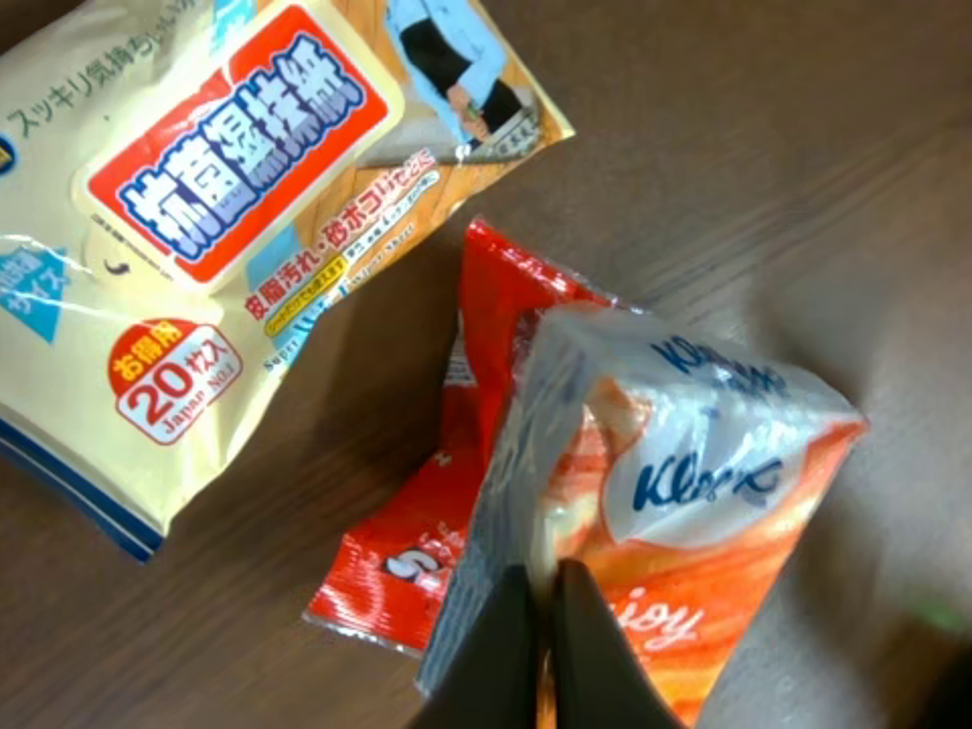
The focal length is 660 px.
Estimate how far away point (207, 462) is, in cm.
21.6
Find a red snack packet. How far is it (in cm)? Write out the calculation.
Position in the image: (379, 598)
Endpoints: (339, 630), (545, 262)
Size in pixels = √((545 - 339)² + (630 - 262)²) = 422 px
True size ≈ 14.9 cm
Depth = focal length · true size / size in pixels = 660 · 14.9 / 422 = 23.3 cm
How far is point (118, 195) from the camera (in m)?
0.19
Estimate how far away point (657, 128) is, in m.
0.30
